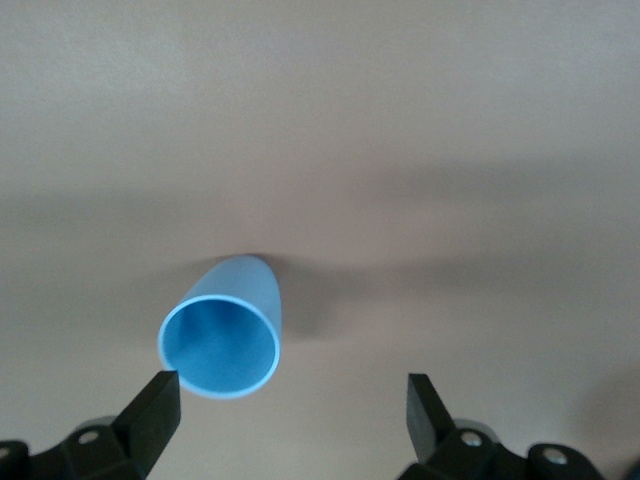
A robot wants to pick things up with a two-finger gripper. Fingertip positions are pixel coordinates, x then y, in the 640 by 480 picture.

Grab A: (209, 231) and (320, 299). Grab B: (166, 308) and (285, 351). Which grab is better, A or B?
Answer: B

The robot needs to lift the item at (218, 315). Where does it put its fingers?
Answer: [[167, 303], [285, 350]]

